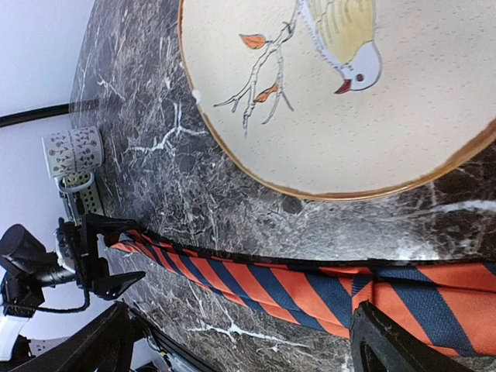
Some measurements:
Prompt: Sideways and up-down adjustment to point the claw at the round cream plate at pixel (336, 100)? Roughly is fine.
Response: 2 inches right; 3 inches up

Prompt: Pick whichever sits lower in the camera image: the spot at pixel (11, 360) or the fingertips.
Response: the spot at pixel (11, 360)

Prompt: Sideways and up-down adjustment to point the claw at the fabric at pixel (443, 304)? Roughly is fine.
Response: 4 inches right; 0 inches down

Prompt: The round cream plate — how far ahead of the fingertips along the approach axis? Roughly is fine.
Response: 2 inches

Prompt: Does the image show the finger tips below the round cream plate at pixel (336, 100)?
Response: yes

